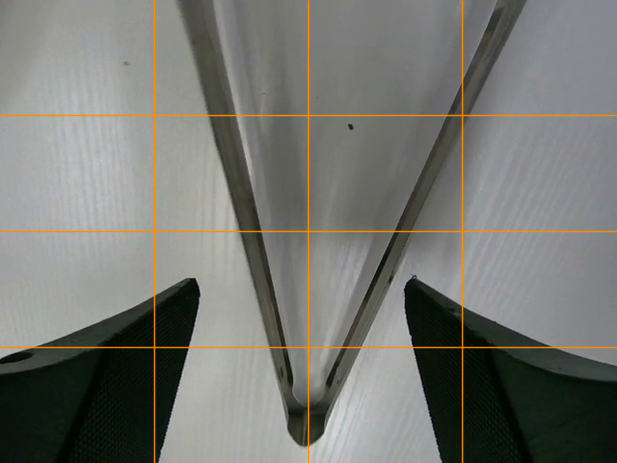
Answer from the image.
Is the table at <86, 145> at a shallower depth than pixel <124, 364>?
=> no
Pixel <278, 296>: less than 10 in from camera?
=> yes
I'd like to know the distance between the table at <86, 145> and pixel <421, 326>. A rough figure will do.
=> about 6 in
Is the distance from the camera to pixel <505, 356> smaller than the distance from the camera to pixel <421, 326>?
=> yes
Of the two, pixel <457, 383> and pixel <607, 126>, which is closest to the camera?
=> pixel <457, 383>
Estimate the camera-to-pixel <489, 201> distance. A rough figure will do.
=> about 6 in
